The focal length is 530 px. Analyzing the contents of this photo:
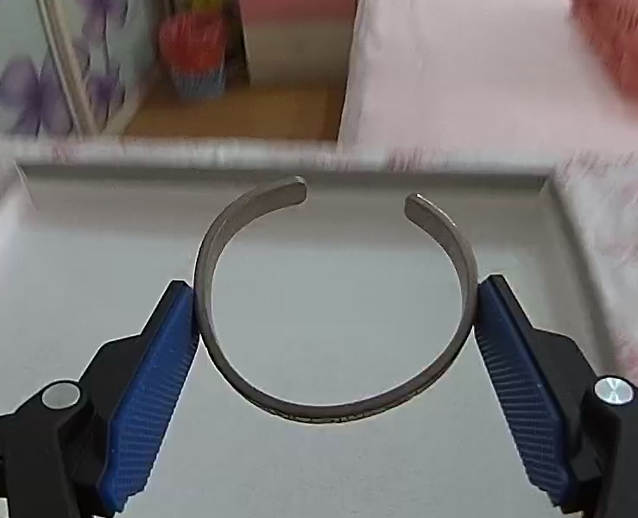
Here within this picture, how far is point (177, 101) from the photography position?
1986 mm

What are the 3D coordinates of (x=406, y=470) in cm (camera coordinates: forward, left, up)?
(19.2, -3.2, -8.2)

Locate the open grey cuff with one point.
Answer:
[340,397]

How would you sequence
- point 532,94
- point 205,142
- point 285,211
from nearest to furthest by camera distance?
point 285,211, point 532,94, point 205,142

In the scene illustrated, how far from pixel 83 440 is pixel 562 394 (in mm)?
74

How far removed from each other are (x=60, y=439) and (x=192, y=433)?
0.148m

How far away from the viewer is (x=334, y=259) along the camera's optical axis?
0.902 ft

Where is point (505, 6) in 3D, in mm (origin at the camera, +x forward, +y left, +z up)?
(1328, -536, 703)

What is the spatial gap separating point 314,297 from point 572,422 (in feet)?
0.624

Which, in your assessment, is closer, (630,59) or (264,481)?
(264,481)

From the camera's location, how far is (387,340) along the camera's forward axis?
0.778ft

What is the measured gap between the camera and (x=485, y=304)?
11.3cm

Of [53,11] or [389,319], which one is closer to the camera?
[389,319]

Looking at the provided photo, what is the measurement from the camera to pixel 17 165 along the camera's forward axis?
30.5cm

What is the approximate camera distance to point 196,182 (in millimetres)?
298

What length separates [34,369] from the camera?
0.232 m

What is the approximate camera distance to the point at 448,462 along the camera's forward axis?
7.56 inches

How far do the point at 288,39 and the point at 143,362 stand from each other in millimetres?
1953
